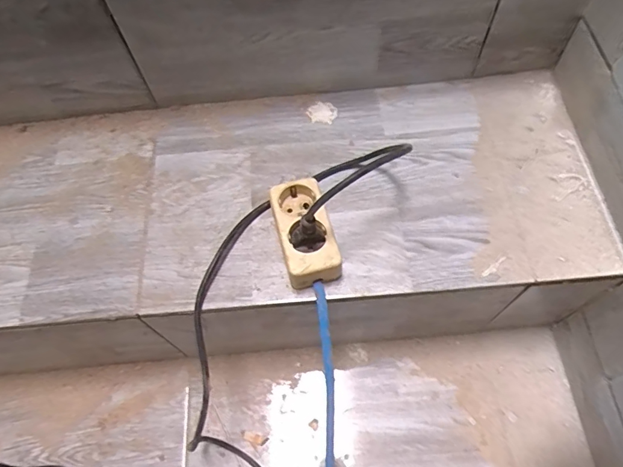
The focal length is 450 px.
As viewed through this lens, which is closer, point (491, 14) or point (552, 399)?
point (491, 14)

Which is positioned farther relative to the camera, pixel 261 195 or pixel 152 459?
pixel 152 459

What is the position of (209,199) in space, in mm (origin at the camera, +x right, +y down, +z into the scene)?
(-115, -38, 503)

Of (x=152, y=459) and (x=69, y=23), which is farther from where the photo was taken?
(x=152, y=459)

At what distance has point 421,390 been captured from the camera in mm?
583

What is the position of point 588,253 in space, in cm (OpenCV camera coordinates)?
(28.1, 2.0, 45.8)

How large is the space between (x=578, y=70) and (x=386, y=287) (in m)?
0.338

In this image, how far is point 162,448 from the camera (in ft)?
1.866

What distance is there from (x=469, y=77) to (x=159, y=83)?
391mm

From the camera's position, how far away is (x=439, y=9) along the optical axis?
1.588ft

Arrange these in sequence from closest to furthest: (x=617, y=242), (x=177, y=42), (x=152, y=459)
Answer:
(x=617, y=242) → (x=177, y=42) → (x=152, y=459)

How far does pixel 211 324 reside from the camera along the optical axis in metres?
0.482

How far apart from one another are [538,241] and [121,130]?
50.2cm

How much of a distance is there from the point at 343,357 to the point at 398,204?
0.767 feet

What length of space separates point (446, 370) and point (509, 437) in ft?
0.344

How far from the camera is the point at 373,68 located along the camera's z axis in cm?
54.5

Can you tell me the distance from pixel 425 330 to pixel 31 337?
45.9 cm

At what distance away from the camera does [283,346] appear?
597 mm

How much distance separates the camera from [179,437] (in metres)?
0.576

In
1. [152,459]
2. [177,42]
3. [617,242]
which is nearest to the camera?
[617,242]

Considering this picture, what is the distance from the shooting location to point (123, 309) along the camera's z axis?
1.492 ft

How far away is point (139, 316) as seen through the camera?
454 mm

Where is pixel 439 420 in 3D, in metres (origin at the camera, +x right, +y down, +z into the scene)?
(0.162, 0.236, 0.567)
